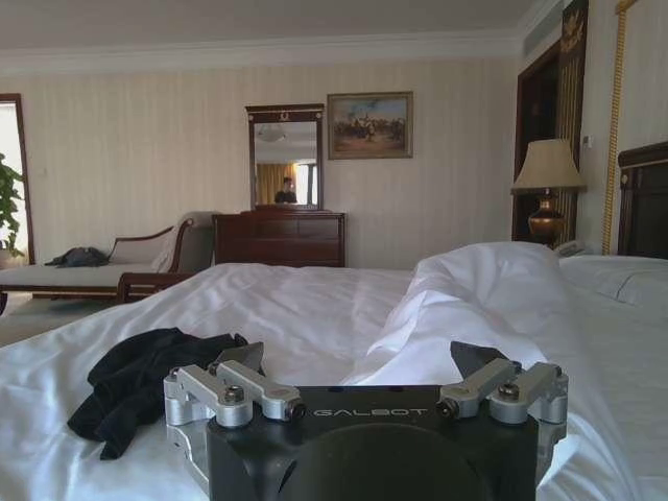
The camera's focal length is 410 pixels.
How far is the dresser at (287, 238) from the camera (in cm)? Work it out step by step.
Actual span ~ 112.4 cm
Opposite edges: (215, 238), (344, 238)
Apparent span = 344 - 215 = 129 px
Distance from the camera = focal length * actual span / apparent span = 410 * 112.4 / 129 = 357.2 cm
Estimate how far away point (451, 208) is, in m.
3.853
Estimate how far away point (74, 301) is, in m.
3.994
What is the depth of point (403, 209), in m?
3.889
